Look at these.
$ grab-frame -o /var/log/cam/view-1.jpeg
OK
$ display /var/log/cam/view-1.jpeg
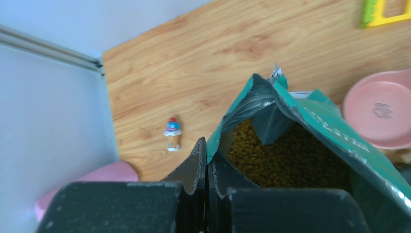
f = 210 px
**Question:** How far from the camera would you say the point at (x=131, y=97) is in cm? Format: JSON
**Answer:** {"estimate_cm": 57.8}

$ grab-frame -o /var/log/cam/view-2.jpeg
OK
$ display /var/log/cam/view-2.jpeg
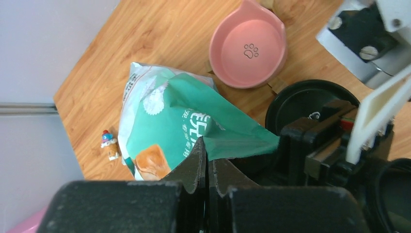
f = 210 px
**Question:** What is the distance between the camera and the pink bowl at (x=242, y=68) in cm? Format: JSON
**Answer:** {"estimate_cm": 36.1}

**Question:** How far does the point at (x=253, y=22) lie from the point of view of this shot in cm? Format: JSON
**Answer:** {"estimate_cm": 34.9}

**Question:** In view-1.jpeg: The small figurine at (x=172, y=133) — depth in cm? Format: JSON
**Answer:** {"estimate_cm": 49.4}

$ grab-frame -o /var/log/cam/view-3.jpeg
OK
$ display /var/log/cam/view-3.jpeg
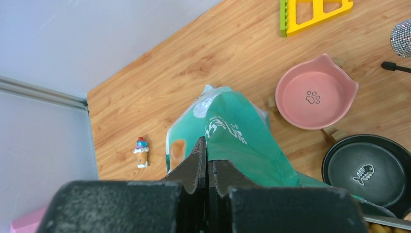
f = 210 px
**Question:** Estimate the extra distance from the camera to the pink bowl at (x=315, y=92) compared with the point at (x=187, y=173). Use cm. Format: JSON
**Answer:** {"estimate_cm": 31.0}

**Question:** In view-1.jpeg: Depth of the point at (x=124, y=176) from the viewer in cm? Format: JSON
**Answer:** {"estimate_cm": 51.9}

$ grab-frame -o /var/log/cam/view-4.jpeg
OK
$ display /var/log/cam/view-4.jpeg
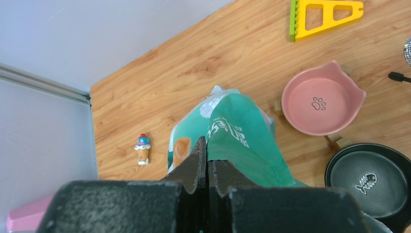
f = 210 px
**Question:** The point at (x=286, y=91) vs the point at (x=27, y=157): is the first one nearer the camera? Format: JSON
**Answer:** {"estimate": true}

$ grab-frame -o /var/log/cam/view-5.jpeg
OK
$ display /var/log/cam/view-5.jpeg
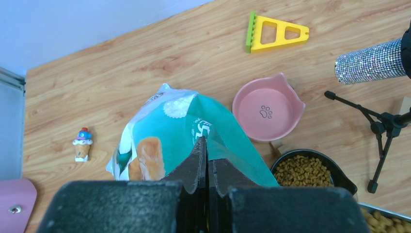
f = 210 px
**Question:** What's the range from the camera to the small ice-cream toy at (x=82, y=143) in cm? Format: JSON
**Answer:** {"estimate_cm": 47.7}

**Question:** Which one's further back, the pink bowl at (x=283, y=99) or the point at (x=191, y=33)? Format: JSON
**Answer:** {"estimate": "point at (x=191, y=33)"}

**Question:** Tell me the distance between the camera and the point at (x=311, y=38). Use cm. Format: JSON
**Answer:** {"estimate_cm": 47.6}

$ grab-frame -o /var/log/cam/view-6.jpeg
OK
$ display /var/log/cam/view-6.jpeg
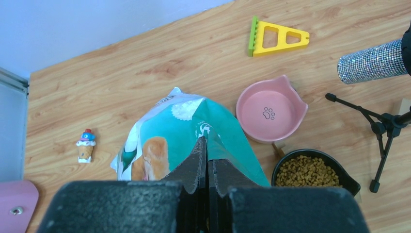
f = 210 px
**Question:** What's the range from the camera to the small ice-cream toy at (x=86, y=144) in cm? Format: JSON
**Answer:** {"estimate_cm": 48.0}

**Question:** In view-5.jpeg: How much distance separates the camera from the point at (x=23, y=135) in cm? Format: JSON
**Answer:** {"estimate_cm": 56.2}

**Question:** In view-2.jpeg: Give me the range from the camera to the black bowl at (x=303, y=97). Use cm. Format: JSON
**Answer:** {"estimate_cm": 31.7}

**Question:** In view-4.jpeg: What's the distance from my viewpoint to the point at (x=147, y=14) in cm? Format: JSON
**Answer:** {"estimate_cm": 52.6}

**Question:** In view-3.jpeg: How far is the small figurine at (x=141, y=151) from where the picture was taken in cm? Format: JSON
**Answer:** {"estimate_cm": 54.0}

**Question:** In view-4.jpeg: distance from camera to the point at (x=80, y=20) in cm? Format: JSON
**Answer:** {"estimate_cm": 49.0}

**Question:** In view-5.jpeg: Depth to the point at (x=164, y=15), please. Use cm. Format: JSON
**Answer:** {"estimate_cm": 56.7}

